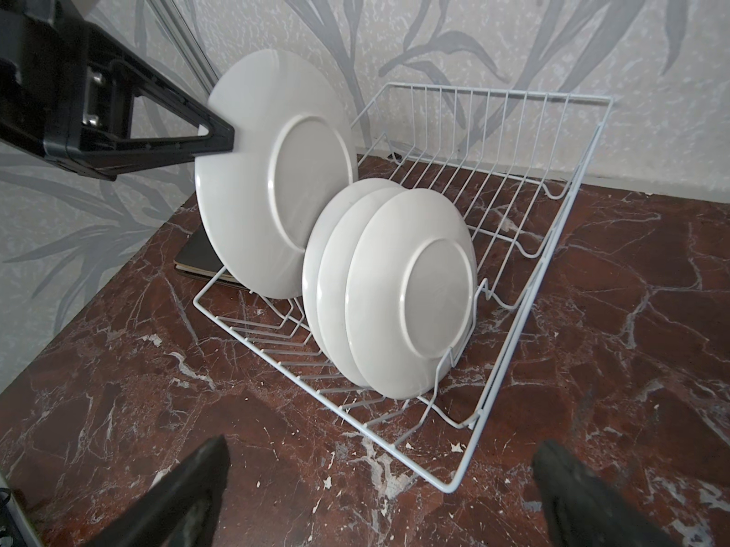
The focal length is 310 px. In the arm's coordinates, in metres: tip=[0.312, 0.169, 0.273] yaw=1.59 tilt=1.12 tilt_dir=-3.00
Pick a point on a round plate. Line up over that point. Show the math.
Round plate: at (267, 187)
Going straight down, the gripper lands at: (440, 497)
Offset right in the picture ≈ -0.090 m
Offset up in the picture ≈ 0.178 m
Picture right, in the arm's axes = (cos(yaw), sin(yaw)) = (cos(1.59), sin(1.59)) = (-0.019, 1.000)
Picture up, in the arm's axes = (-sin(yaw), cos(yaw)) = (-1.000, -0.019)
Move = offset right * picture right + offset up * picture up = -0.090 * (-0.019, 1.000) + 0.178 * (-1.000, -0.019) = (-0.176, -0.093) m
New position = tip + move = (0.312, 0.169) + (-0.176, -0.093) = (0.136, 0.076) m
Distance to move = sqrt((-0.176)^2 + (-0.093)^2) = 0.199 m
Lined up before moving (within 0.02 m)? 0.199 >= 0.02, so no
